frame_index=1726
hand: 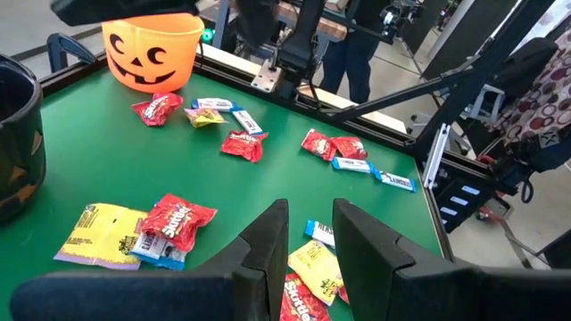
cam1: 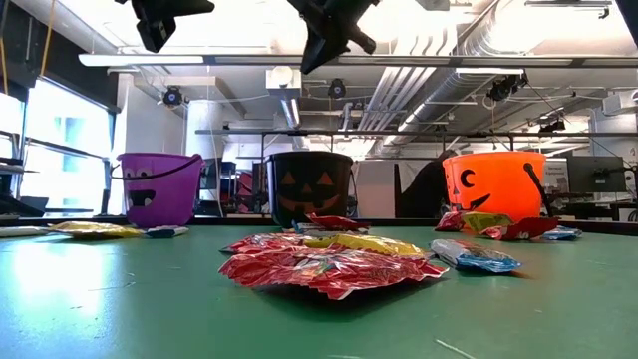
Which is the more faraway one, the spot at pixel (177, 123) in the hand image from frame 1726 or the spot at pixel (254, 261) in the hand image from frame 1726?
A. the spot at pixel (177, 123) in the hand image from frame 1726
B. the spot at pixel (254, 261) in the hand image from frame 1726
A
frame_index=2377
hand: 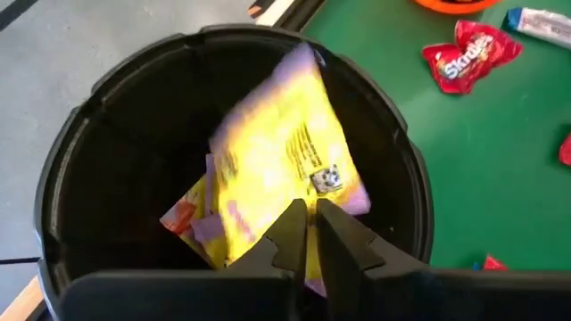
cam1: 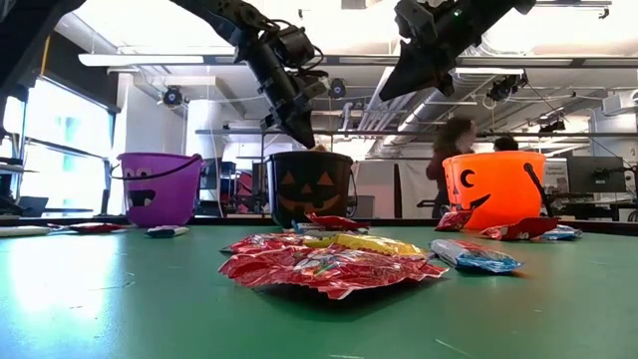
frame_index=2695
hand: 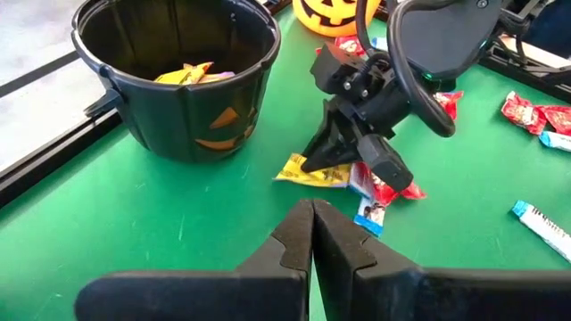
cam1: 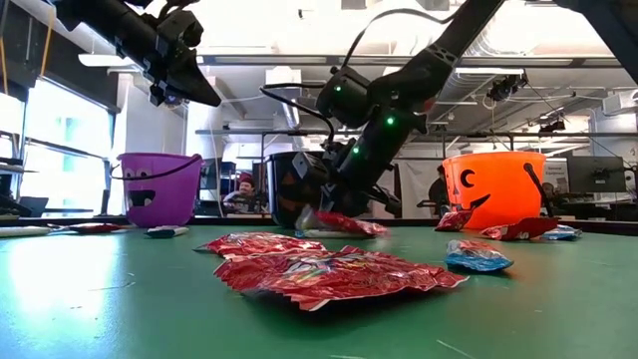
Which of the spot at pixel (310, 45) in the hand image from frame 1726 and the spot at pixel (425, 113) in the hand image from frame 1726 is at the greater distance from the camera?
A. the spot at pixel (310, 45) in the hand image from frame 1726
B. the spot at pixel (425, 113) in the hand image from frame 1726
B
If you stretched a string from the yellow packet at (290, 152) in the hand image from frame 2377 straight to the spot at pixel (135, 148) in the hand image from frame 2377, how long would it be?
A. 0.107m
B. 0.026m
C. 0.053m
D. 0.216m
A
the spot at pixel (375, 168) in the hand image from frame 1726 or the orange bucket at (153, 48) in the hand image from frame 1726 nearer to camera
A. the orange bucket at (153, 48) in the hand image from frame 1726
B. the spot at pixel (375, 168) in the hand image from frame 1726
A
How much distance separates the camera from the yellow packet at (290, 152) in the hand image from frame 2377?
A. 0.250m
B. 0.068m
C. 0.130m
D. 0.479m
C
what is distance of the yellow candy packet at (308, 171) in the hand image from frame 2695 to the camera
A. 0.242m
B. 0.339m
B
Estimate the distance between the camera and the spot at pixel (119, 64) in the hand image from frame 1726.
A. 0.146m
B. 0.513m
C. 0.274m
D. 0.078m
B
